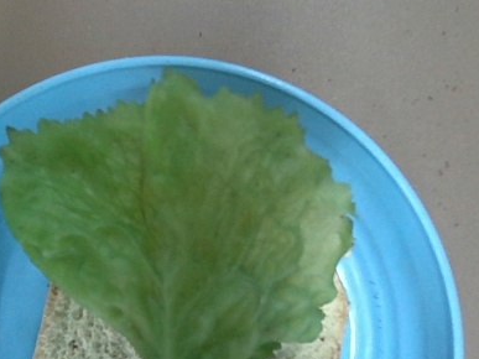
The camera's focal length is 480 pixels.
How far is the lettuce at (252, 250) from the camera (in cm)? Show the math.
True size: about 8.3 cm
Edge pixels: (108, 323), (350, 201)
Size in pixels = sqrt((350 - 108)^2 + (323 - 201)^2) = 271 px
Depth = focal length * true size / size in pixels = 480 * 8.3 / 271 = 14.7 cm
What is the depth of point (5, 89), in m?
0.183
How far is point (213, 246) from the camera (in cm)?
13.9
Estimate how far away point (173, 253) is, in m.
0.137
